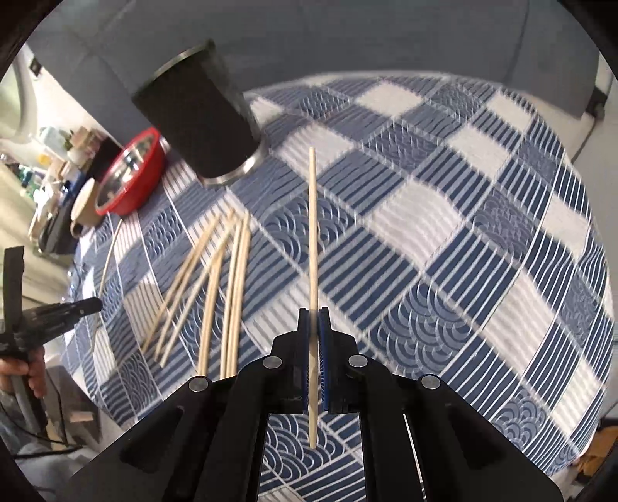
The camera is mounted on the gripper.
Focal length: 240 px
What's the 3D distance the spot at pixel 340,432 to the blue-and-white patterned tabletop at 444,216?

21.7 cm.

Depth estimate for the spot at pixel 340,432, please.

15.9 cm.

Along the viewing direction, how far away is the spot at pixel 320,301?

20.4 cm.

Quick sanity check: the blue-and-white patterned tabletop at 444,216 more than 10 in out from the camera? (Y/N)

N.

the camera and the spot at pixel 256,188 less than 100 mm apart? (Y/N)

N.

